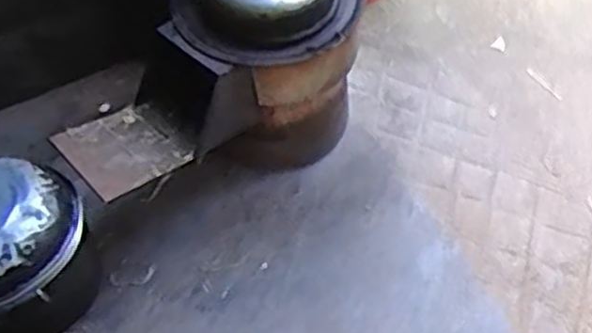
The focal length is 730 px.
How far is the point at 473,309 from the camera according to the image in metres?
1.499

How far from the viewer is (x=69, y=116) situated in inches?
82.42

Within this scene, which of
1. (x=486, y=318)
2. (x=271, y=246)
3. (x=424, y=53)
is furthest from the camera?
(x=424, y=53)

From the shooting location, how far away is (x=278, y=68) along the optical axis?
1.525 m

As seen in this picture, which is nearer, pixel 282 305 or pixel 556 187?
pixel 282 305

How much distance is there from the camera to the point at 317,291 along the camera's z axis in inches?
62.03

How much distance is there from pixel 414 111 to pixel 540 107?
0.369 m

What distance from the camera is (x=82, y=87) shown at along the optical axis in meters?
2.057

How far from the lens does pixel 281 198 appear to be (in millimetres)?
1747

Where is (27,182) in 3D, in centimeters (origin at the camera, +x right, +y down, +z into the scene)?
(-50.1, 3.3, 149.6)

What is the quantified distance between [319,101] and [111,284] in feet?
1.978

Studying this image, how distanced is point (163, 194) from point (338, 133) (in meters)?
0.435

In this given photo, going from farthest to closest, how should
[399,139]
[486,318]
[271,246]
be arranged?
[399,139], [271,246], [486,318]

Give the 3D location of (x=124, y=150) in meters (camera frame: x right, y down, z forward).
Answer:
(-0.348, -0.031, 1.604)

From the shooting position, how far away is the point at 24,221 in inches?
56.35

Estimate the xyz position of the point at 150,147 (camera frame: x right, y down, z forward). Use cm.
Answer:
(-29.4, -3.7, 159.6)

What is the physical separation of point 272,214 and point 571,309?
0.720 meters

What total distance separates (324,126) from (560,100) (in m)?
0.767

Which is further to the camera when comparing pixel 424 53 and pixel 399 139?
pixel 424 53

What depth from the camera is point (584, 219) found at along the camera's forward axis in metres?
1.757

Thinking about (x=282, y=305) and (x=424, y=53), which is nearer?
(x=282, y=305)

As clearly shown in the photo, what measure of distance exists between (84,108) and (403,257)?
97.4 cm

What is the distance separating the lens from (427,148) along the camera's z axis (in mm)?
1881
